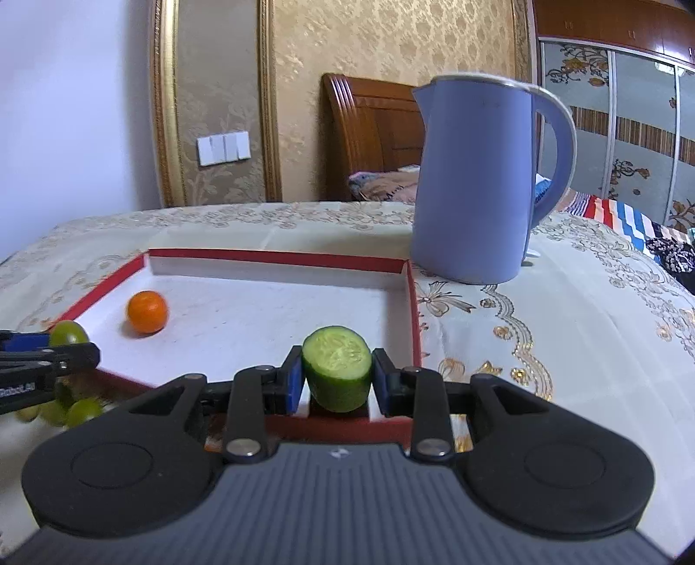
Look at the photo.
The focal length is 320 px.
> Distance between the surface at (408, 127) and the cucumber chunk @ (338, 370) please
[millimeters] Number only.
1450
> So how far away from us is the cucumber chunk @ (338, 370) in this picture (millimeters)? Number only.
123
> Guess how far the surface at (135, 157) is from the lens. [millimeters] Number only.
831
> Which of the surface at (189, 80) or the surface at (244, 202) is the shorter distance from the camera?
surface at (189, 80)
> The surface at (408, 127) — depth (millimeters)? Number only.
1347
